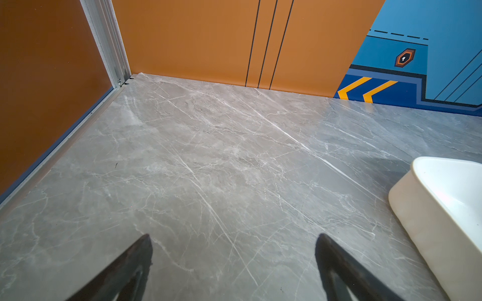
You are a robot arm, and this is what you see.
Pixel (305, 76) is 3.5 centimeters above the table.
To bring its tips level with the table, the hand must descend 10.5 centimeters.
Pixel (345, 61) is 8.5 centimeters above the table.
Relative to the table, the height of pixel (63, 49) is 7.3 centimeters.
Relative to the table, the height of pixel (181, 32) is 9.1 centimeters.
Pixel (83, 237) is 0.0 centimeters above the table.
